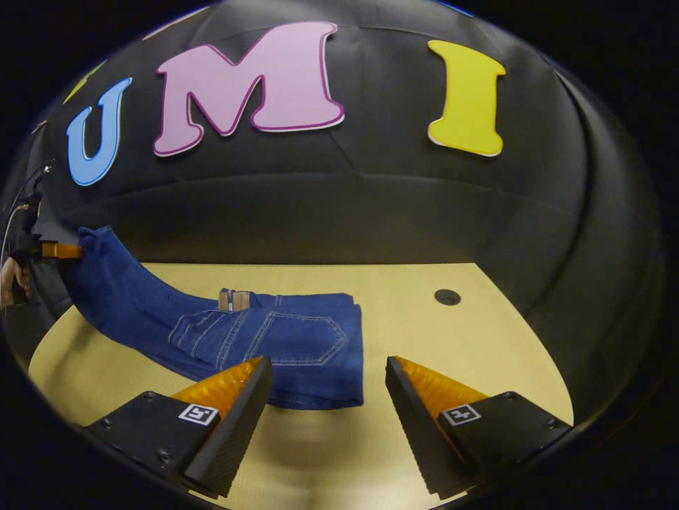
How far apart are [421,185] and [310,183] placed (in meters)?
0.206

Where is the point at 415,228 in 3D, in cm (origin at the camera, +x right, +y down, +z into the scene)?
(15.9, -6.3, 45.2)

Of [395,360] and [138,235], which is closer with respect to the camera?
[395,360]

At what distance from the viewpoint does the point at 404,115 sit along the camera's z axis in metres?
0.305

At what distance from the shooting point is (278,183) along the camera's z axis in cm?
38.2

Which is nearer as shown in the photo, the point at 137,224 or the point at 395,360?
the point at 395,360

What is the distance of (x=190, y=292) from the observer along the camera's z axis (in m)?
0.415

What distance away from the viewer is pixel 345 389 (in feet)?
0.732

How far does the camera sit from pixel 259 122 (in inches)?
11.94

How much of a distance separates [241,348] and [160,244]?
0.435 metres

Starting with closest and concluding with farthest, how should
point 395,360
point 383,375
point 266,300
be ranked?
point 395,360, point 383,375, point 266,300

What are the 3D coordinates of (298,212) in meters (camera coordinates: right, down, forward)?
(-0.078, -0.094, 0.424)

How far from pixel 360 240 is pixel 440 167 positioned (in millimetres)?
236

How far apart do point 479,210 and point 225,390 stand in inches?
20.91

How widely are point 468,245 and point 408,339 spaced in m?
0.311

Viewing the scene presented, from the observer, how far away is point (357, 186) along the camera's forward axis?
15.41 inches

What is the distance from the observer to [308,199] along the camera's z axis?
16.01 inches

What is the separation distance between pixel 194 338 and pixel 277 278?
0.800 feet

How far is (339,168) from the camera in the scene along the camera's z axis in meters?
0.368

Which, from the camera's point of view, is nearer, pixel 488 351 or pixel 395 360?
pixel 395 360

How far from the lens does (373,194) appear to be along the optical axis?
0.402 metres

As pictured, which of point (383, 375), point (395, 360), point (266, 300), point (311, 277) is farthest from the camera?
point (311, 277)

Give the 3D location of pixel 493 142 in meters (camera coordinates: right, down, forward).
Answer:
(0.310, -0.253, 0.317)
